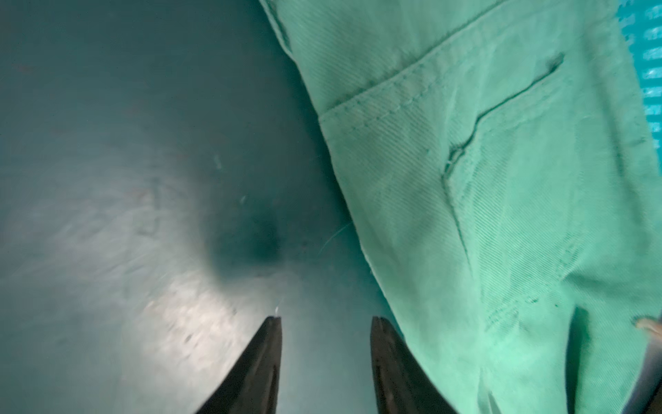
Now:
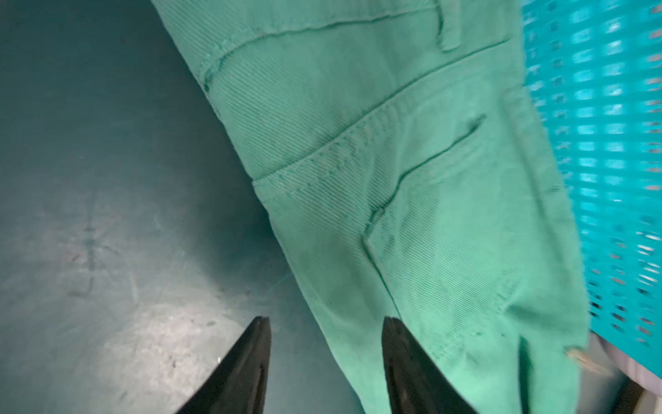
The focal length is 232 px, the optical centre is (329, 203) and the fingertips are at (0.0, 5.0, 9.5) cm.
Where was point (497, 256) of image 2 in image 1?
[564, 218]
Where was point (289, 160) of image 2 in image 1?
[369, 83]
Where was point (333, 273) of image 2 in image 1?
[404, 215]
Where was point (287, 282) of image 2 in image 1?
[343, 235]
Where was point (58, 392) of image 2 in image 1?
[130, 328]
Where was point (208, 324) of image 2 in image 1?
[266, 274]
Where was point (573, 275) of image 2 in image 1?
[653, 238]
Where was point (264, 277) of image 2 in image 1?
[320, 229]
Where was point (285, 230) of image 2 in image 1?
[355, 168]
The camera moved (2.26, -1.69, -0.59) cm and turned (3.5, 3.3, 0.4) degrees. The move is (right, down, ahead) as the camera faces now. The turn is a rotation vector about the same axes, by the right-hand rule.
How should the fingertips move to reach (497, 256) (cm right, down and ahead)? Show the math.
In image 1: (564, 218)
Lens distortion: small
Corrected for the turn = (564, 218) rotated by (-3.5, -3.3, -0.4) degrees = (540, 230)
Disparity in x = 540 − 497 = 43 px
Pixels from centre = 540 − 329 = 211 px
Depth = (focal length × move right − pixels from centre × move ahead) ÷ disparity = (232 × 2.26 − 211 × (-0.59)) ÷ 43 = (524.32 − (-124.49)) ÷ 43 = 648.81 ÷ 43 = 15.1 cm
Right of the camera ≈ 11.0 cm
Down from the camera ≈ 3.3 cm
Offset = (right, down, depth) − fingertips = (11.0, 3.3, 15.1) − (0.0, 5.0, 9.5) = (11.0, -1.7, 5.6) cm
If I closed now, would that point be between the fingertips? no
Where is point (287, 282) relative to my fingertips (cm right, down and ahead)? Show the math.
In image 1: (343, 235)
Lens distortion: small
Corrected for the turn = (343, 235) rotated by (-3.5, -3.3, -0.4) degrees = (330, 249)
Disparity in x = 330 − 287 = 43 px
Pixels from centre = 330 − 329 = 1 px
Depth = (focal length × move right − pixels from centre × move ahead) ÷ disparity = (232 × 2.26 − 1 × (-0.59)) ÷ 43 = (524.32 − (-0.59)) ÷ 43 = 524.91 ÷ 43 = 12.2 cm
Right of the camera ≈ -2.2 cm
Down from the camera ≈ 3.9 cm
Offset = (right, down, depth) − fingertips = (-2.2, 3.9, 12.2) − (0.0, 5.0, 9.5) = (-2.2, -1.1, 2.7) cm
If I closed now, would that point be between the fingertips? no
